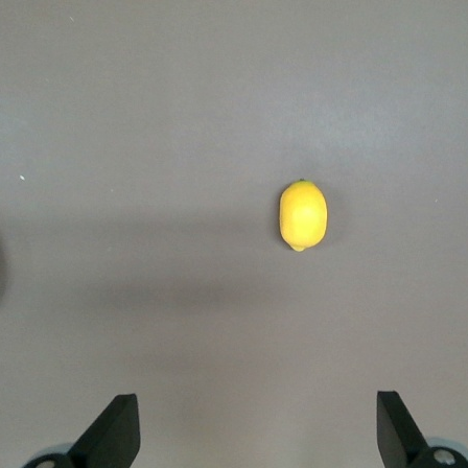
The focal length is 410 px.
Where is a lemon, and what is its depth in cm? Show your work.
Pixel: (303, 216)
Endpoints: (302, 180), (302, 250)
Size in pixels = 250 - 180 = 70 px
True size ≈ 8.9 cm
Depth = focal length × true size / size in pixels = 410 × 8.9 / 70 = 52.1 cm
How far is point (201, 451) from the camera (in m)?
0.629
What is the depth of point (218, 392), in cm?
60.7
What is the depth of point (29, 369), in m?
0.590
